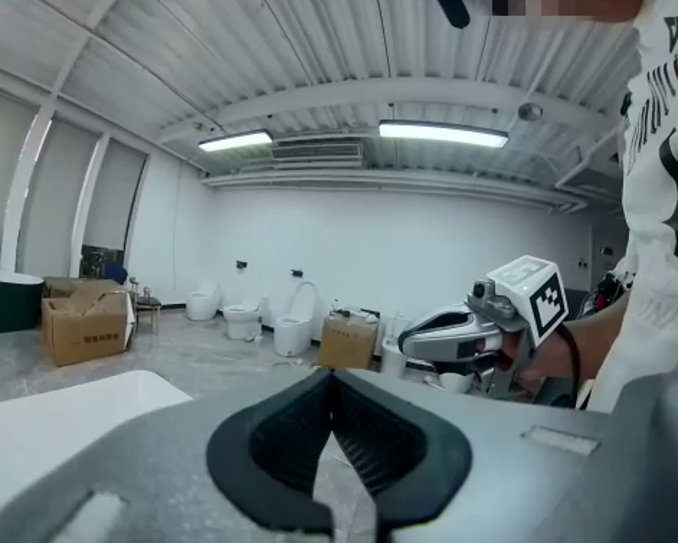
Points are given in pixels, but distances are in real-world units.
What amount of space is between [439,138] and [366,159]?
1.389 meters

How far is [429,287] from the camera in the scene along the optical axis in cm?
305.5

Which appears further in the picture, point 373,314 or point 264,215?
point 264,215

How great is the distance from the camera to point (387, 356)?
2.539 metres

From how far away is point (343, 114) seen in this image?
2191 millimetres

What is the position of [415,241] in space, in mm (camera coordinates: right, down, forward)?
(1135, -445, 3143)

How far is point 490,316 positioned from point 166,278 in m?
4.625

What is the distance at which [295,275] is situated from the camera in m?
3.562

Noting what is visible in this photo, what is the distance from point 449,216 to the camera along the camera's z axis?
3.037 meters

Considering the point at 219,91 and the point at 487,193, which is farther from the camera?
the point at 487,193

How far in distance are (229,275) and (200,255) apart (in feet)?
3.028

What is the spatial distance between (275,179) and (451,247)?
2.950 metres

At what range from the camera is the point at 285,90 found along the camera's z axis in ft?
6.041

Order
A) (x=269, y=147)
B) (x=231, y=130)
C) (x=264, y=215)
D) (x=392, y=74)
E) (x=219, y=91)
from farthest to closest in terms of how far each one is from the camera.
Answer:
1. (x=264, y=215)
2. (x=269, y=147)
3. (x=231, y=130)
4. (x=219, y=91)
5. (x=392, y=74)

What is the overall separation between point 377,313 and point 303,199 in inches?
88.97

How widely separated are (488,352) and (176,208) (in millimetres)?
4691

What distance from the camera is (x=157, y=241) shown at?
3.120 m

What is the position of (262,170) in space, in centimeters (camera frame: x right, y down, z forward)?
(-128.6, -172.2, 336.3)

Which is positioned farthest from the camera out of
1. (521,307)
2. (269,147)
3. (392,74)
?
(269,147)

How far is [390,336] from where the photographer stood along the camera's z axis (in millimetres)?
2743

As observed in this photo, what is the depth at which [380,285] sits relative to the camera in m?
3.223

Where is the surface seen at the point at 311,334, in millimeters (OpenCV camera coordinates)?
(-422, 997, 3323)

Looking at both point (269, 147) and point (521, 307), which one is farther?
point (269, 147)
